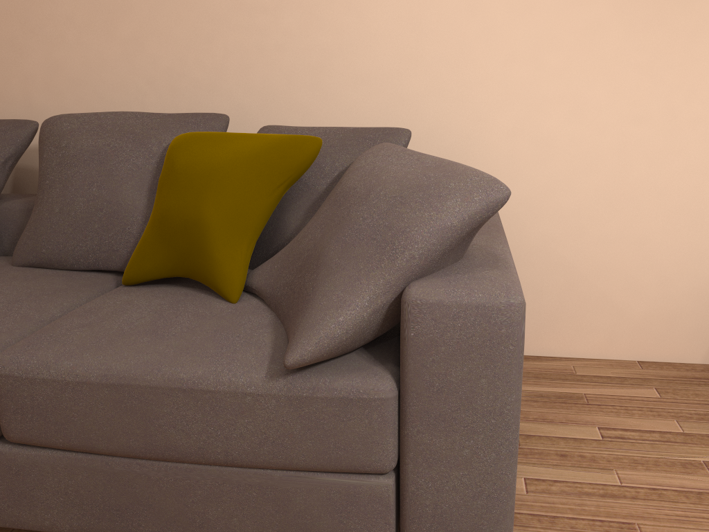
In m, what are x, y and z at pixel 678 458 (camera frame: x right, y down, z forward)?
(1.05, 0.62, 1.99)

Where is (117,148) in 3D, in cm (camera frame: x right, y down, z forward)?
(-84, -42, 218)

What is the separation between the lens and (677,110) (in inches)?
95.2

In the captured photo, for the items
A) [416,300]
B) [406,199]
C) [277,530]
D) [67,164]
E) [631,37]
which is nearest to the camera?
[416,300]

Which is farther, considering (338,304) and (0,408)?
(0,408)

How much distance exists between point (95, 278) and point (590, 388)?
1.93 metres

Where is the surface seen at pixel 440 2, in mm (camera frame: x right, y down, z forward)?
(345, -1053, 2454)

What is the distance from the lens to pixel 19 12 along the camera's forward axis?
9.03ft

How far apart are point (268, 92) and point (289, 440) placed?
1.72m

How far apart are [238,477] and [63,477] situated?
47 cm

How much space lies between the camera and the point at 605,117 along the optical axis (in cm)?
247

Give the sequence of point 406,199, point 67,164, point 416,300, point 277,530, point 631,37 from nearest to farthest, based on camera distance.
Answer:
point 416,300, point 406,199, point 277,530, point 67,164, point 631,37

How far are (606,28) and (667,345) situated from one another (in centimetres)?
136

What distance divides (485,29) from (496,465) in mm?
1781

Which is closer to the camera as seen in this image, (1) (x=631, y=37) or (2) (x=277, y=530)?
(2) (x=277, y=530)

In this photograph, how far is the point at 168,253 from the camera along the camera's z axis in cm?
191

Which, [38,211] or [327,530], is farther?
[38,211]

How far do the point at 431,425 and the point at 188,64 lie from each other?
2026 mm

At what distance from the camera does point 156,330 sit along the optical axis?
162 cm

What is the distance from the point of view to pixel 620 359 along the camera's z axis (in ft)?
8.94

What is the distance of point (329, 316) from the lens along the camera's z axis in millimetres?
1333

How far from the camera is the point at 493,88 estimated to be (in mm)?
2508

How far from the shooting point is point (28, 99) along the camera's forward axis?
2.86m
